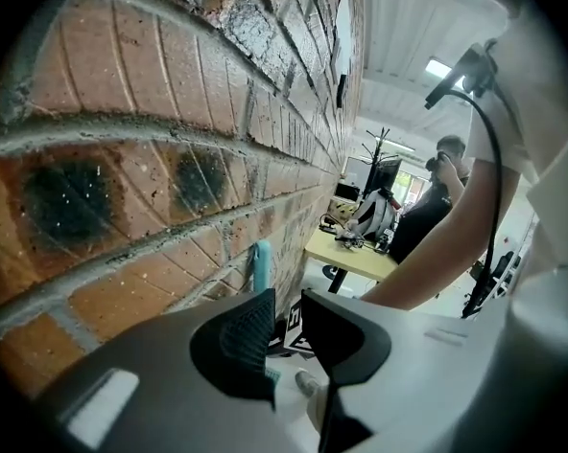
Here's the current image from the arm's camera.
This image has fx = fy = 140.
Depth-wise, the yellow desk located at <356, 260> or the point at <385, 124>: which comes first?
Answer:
The yellow desk located at <356, 260>
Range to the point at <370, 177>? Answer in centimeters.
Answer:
128.1 centimeters
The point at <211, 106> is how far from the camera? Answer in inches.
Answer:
2.6 inches
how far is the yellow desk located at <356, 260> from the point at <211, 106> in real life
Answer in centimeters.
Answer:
85.7 centimeters
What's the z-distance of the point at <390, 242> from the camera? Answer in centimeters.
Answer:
85.8 centimeters
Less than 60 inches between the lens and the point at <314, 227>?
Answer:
Yep
